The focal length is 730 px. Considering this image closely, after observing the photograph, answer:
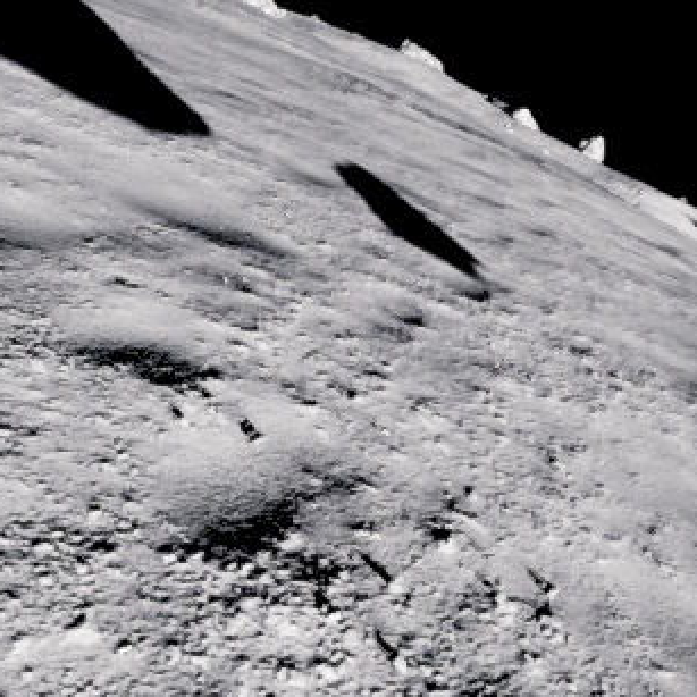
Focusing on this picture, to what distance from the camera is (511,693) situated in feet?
7.93

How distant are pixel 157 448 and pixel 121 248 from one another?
1800mm

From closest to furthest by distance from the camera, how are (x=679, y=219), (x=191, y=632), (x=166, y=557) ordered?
(x=191, y=632), (x=166, y=557), (x=679, y=219)

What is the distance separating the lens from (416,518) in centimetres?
308

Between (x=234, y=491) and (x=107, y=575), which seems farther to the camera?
(x=234, y=491)

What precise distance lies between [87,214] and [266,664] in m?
3.18

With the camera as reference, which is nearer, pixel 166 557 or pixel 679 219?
pixel 166 557

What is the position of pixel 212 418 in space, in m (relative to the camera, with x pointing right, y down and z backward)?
(-0.59, 0.31, -3.12)

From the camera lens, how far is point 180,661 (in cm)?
202

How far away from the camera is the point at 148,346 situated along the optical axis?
11.2 feet

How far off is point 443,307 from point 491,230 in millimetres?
3646

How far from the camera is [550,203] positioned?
12.8 m

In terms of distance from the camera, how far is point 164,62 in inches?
386

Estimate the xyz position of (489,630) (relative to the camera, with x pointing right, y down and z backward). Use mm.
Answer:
(523, 1049, -2650)

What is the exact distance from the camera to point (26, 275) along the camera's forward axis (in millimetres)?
3515

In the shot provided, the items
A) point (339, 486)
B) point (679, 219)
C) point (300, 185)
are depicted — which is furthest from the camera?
point (679, 219)

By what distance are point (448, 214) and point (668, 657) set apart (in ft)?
21.2

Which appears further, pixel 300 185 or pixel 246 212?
pixel 300 185

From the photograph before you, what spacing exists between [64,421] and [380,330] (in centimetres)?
244

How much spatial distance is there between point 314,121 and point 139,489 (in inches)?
359

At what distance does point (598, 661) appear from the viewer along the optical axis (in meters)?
2.74

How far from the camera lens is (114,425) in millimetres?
2811

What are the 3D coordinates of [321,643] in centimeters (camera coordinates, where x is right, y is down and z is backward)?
(-9, 95, -228)
